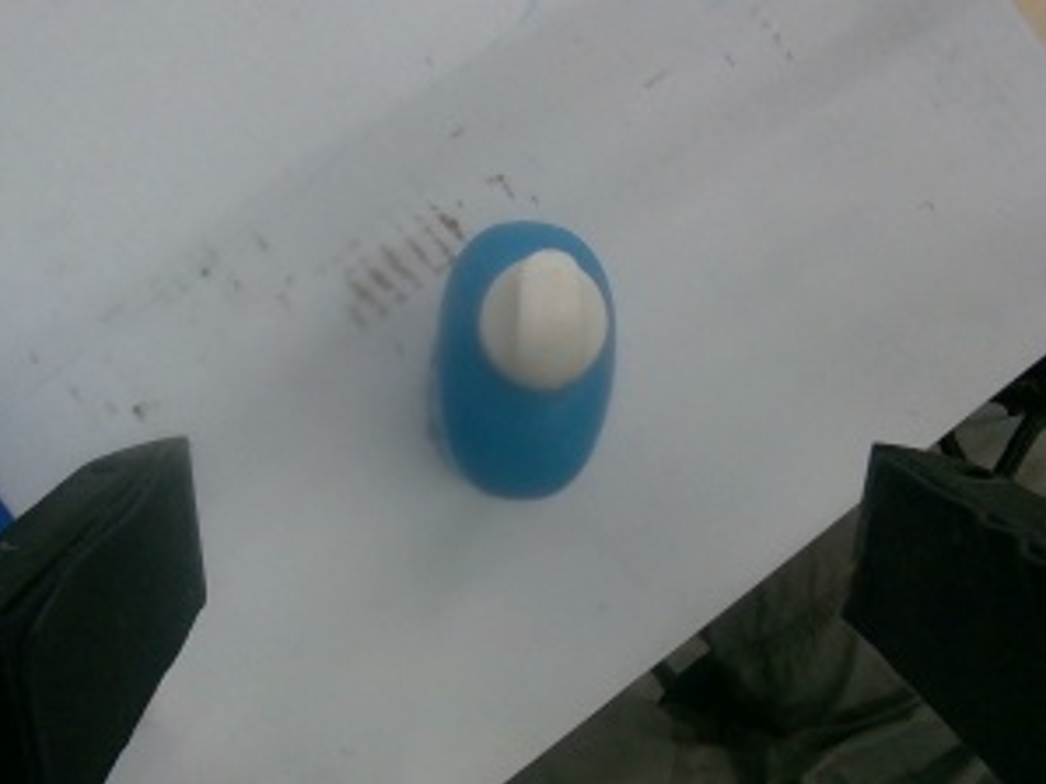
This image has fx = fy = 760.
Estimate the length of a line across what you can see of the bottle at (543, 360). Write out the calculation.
Physical size ≈ 5.0 cm
Endpoints: (435, 360), (610, 360)
Size in the image = 610 - 435 = 175 px
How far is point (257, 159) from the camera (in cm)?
38.0
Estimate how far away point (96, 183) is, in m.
0.377
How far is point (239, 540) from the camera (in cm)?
37.6
